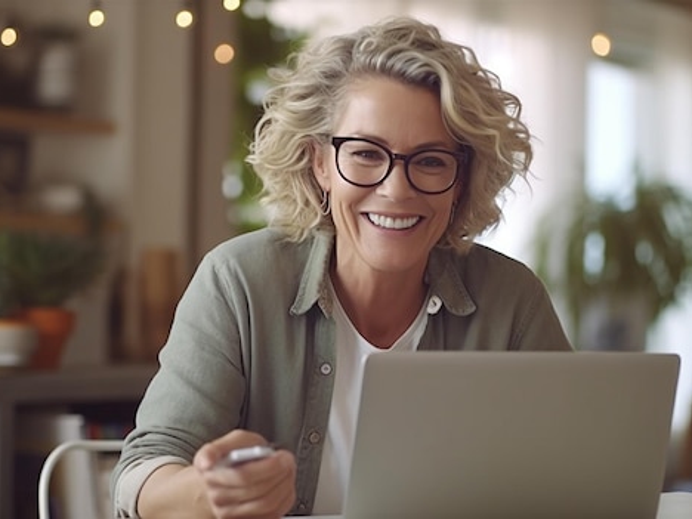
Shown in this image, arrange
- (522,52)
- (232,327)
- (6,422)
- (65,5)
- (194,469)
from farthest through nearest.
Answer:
1. (522,52)
2. (65,5)
3. (6,422)
4. (232,327)
5. (194,469)

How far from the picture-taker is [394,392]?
2.19 meters

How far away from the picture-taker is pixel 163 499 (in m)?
2.58

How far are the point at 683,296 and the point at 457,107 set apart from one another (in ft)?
27.0

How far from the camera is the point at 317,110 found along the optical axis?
124 inches

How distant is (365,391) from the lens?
2167 millimetres

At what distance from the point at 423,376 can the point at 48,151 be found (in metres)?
4.84

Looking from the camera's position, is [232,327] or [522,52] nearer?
[232,327]

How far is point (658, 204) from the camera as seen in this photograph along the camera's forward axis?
1078 cm

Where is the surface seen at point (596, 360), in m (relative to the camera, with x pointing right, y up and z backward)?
(0.28, -0.11, -2.34)

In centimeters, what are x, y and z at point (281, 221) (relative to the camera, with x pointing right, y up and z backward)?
(-10, 6, -327)

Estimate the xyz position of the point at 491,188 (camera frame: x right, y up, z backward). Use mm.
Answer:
(224, 109, -3212)

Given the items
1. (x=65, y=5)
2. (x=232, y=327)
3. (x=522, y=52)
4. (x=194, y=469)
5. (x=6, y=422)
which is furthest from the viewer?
(x=522, y=52)

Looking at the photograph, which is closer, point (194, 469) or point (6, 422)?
point (194, 469)

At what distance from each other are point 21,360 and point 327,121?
6.04 ft

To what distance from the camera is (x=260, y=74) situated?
7.76 m

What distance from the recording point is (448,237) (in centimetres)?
329

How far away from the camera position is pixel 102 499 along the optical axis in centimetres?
447

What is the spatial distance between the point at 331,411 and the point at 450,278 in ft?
1.03

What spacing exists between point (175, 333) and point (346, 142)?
368mm

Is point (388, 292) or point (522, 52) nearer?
point (388, 292)

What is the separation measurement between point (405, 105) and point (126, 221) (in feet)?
13.3

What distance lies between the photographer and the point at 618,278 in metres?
10.5
